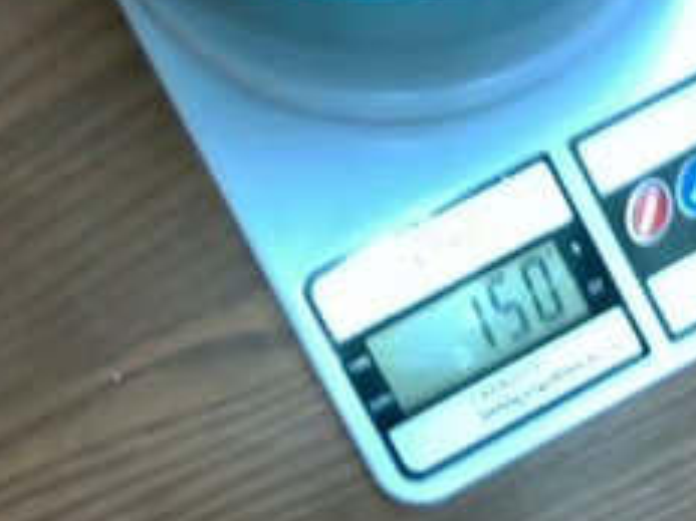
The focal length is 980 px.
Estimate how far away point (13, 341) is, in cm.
24.8
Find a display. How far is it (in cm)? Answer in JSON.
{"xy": [513, 305], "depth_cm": 23.7}
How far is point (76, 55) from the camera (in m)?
0.255
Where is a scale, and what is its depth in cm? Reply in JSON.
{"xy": [540, 212], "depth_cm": 23.7}
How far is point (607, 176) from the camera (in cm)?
23.9
